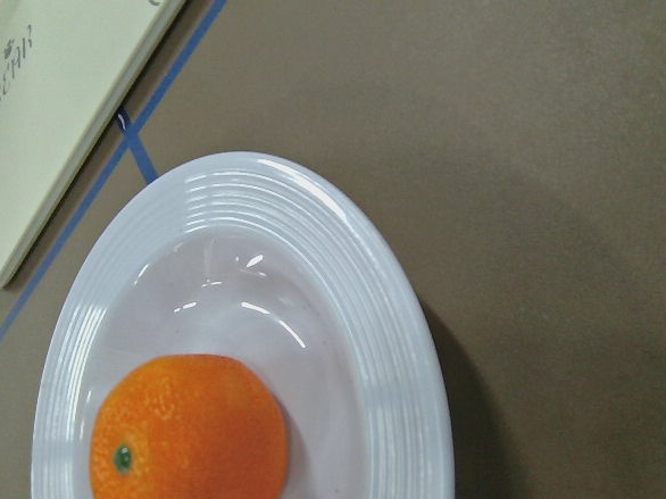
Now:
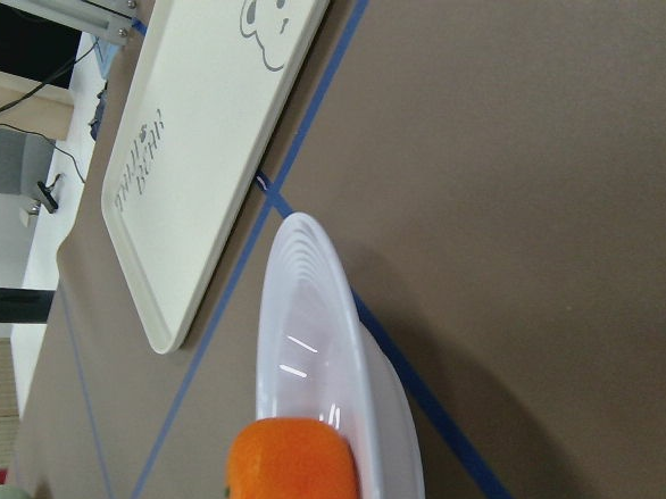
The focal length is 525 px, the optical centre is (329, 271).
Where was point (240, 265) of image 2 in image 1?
[84, 205]
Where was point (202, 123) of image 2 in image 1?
[73, 48]
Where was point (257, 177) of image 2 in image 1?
[118, 114]
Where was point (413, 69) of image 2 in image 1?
[287, 30]
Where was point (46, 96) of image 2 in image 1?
out of view
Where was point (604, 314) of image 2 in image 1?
hidden
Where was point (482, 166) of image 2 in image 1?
[331, 136]
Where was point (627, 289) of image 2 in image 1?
[432, 270]
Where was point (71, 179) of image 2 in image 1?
out of view
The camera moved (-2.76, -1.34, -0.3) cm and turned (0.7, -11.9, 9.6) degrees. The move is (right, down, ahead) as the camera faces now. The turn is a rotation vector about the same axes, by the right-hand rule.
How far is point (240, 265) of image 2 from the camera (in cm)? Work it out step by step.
In image 1: (84, 205)
Lens distortion: small
With the camera's turn undone = (84, 205) rotated by (-0.7, 11.9, -9.6) degrees = (200, 246)
Parallax in x = 200 - 240 = -40 px
Pixels from centre = 200 - 329 = -129 px
Depth = (focal length * move right - pixels from centre * move ahead) / parallax = (525 * (-2.76) - (-129) * (-0.3)) / (-40) = (-1449 - 38.7) / (-40) = -1487.7 / (-40) = 37.2 cm
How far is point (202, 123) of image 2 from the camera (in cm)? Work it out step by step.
In image 1: (73, 48)
Lens distortion: small
With the camera's turn undone = (73, 48) rotated by (-0.7, 11.9, -9.6) degrees = (168, 106)
Parallax in x = 168 - 202 = -34 px
Pixels from centre = 168 - 329 = -161 px
Depth = (focal length * move right - pixels from centre * move ahead) / parallax = (525 * (-2.76) - (-161) * (-0.3)) / (-34) = (-1449 - 48.3) / (-34) = -1497.3 / (-34) = 44.0 cm
